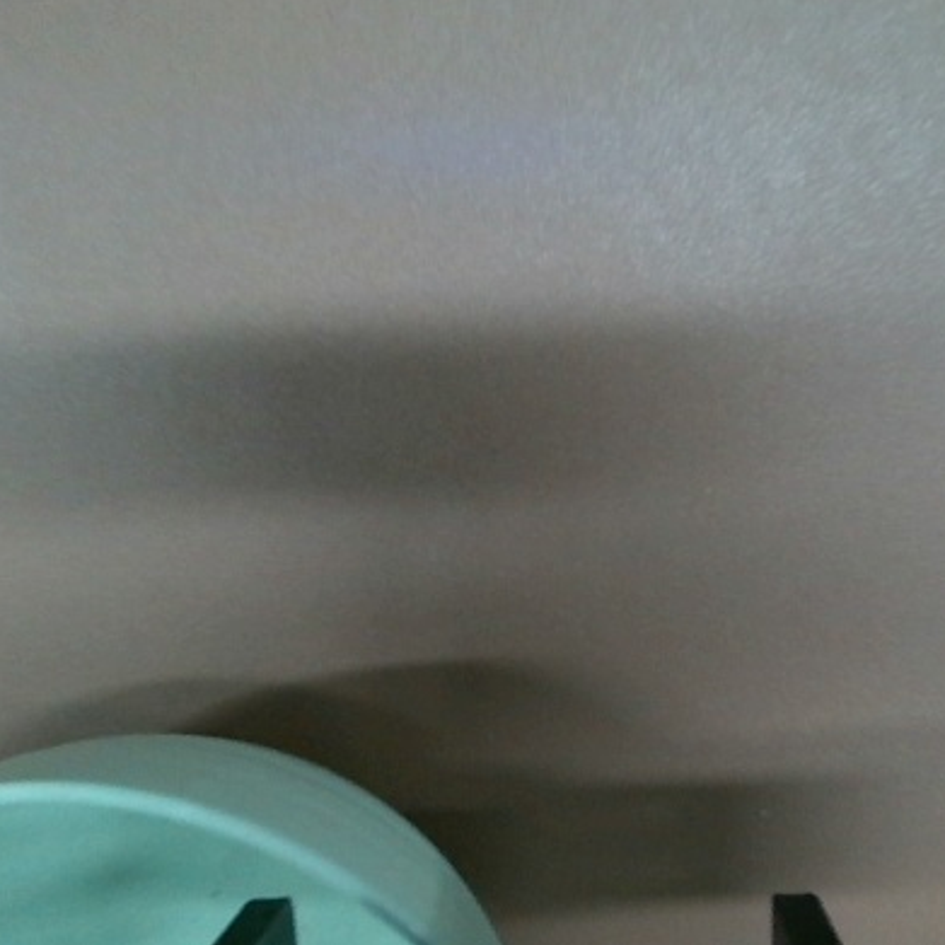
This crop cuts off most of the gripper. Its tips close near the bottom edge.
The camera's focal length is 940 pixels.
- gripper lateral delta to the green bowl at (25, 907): Left: 103 mm.
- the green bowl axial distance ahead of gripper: 21 mm.
